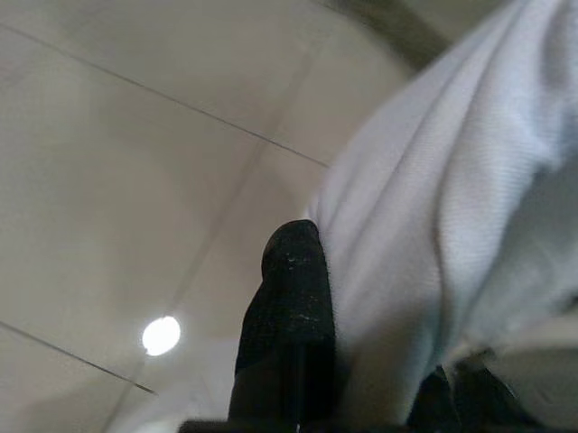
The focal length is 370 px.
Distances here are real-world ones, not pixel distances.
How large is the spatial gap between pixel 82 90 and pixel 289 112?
0.482m

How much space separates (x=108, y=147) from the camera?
2.648 feet

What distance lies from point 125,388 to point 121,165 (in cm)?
44.7

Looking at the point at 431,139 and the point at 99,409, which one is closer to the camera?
the point at 431,139

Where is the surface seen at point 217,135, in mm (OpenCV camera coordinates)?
(-176, -186, 859)

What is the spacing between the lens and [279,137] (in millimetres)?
887

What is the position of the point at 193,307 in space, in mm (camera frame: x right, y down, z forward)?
(-184, 170, 685)

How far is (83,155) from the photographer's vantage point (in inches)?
31.25

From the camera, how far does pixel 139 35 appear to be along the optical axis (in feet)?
3.080

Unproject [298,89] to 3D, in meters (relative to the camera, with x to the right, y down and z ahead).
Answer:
(0.014, -0.327, 0.957)

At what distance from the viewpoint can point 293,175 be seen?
0.854 m

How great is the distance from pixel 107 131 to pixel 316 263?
87.7 centimetres

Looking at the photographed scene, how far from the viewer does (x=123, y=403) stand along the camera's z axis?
0.602m

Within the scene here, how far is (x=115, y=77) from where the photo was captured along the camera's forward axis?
0.872m

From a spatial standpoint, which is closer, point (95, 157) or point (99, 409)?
point (99, 409)

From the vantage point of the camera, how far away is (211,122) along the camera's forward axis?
870 millimetres

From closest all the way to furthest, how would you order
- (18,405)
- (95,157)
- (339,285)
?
(339,285) < (18,405) < (95,157)

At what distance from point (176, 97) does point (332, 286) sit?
2.979ft

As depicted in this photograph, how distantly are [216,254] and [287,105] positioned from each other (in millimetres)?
426

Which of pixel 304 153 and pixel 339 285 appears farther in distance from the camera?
pixel 304 153

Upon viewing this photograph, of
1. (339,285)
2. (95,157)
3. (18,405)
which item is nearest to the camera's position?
(339,285)

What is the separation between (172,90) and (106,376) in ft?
2.075

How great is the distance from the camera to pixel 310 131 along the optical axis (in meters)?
0.910
